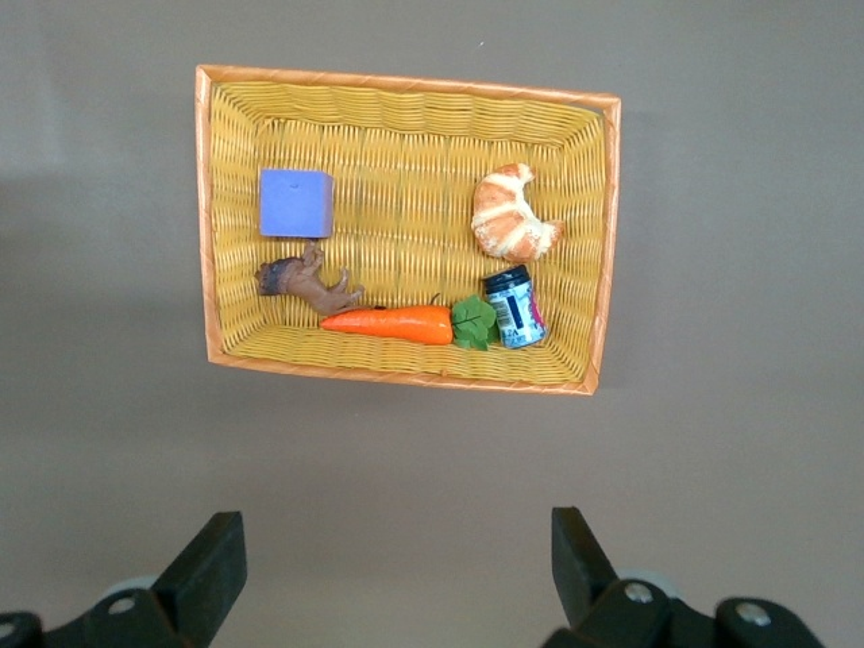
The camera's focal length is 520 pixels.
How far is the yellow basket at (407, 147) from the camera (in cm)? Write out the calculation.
Physical span ~ 39.3 cm
Edge pixels: (200, 217), (613, 244)
Span in pixels = sqrt((613 - 200)**2 + (244 - 217)**2) = 414 px
Depth = focal length * physical span / span in pixels = 520 * 39.3 / 414 = 49.4 cm
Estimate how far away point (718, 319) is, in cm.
56.7
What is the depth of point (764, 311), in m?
0.565
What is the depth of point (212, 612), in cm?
12.6
